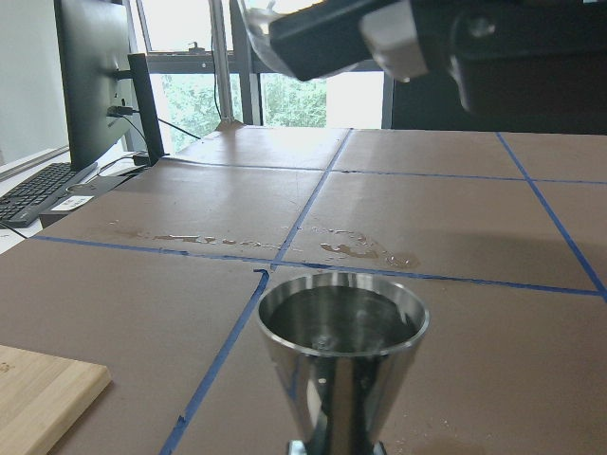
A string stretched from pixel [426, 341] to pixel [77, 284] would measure 427 millimetres.
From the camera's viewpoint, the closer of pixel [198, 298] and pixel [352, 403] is pixel [352, 403].
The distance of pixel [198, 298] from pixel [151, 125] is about 711 millimetres.
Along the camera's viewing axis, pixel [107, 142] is 1015 millimetres out.
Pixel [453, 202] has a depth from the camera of 772 millimetres.
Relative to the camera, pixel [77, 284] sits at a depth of 557 millimetres.
